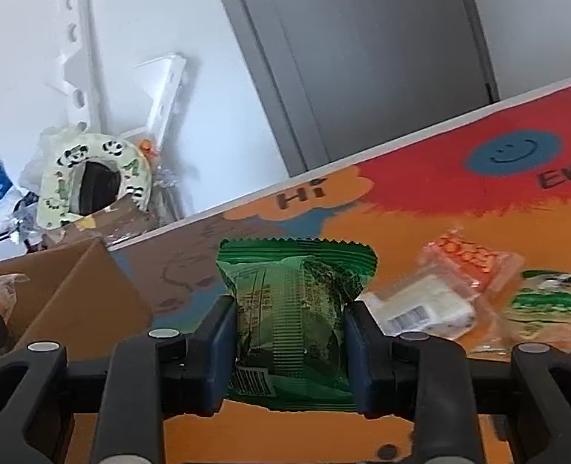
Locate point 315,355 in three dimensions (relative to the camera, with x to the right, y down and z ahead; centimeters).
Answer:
(0.7, 2.9, 12.6)

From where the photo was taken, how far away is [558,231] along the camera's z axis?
14.31 inches

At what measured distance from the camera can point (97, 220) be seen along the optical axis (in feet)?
5.773

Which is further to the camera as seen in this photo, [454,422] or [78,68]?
[78,68]

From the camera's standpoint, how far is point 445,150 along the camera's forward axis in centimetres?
55.0

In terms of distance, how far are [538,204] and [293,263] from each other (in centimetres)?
32.4

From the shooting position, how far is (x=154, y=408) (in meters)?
0.074

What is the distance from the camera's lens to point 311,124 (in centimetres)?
203.0

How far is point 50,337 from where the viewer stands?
0.295 meters

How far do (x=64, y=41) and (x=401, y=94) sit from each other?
1.261 m

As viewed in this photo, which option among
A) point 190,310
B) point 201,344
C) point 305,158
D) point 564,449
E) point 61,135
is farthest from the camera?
point 305,158

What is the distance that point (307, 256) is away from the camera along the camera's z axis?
14.2 cm

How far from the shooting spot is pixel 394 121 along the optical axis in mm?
2048

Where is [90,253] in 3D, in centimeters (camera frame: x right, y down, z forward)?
(-13.0, 1.6, 35.6)

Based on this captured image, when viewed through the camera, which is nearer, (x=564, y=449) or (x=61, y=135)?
(x=564, y=449)

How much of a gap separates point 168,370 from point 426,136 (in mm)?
554

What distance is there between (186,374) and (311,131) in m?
1.988

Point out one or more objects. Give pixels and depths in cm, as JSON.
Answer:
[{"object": "green packet", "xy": [290, 318], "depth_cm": 13.1}]
